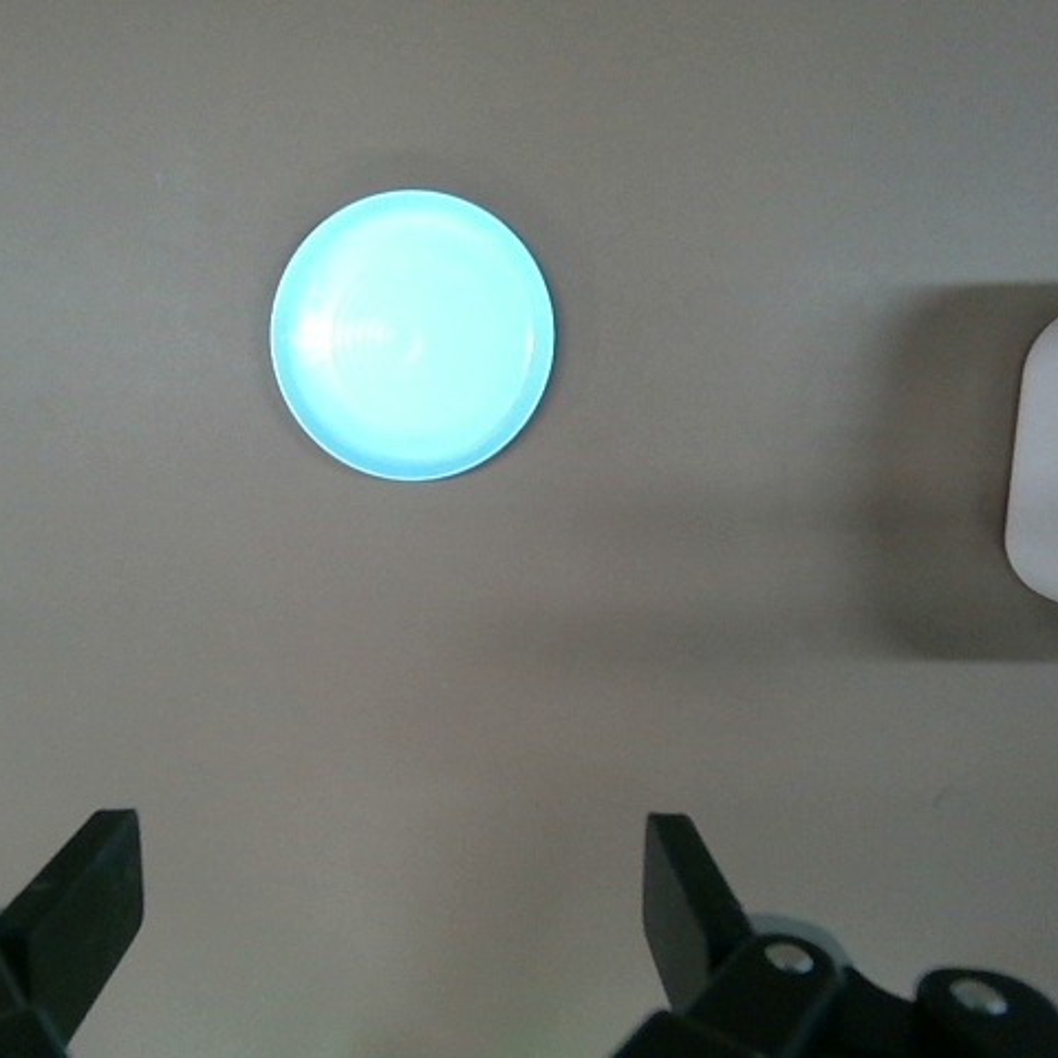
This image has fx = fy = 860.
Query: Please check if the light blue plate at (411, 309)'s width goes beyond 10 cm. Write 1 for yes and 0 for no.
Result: 1
